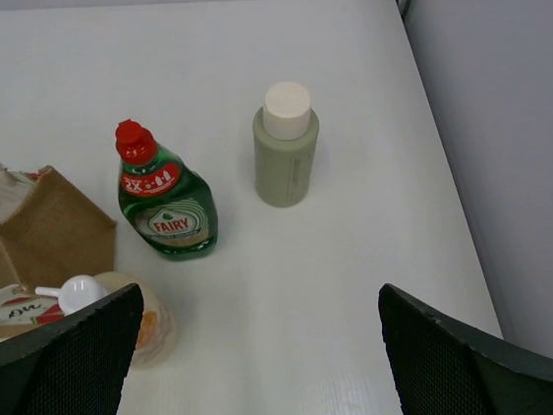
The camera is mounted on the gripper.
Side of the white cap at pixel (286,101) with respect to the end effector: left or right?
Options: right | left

right

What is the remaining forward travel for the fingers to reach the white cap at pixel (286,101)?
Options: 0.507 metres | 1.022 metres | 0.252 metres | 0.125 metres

0.252 metres

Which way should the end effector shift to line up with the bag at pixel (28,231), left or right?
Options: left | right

left

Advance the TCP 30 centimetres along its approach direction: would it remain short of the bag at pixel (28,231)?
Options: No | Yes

No

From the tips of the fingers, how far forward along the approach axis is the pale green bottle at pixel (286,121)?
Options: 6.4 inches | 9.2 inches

9.2 inches

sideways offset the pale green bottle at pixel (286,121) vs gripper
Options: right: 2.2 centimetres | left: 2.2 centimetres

right: 2.2 centimetres

